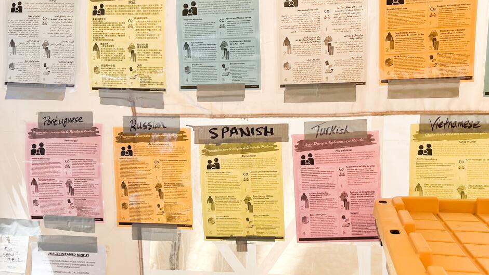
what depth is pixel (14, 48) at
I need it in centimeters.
115.6

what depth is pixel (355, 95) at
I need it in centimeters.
105.7

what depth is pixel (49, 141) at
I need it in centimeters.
116.7

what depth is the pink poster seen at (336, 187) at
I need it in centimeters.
108.1

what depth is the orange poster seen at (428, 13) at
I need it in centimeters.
101.7

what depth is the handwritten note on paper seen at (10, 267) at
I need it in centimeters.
120.1

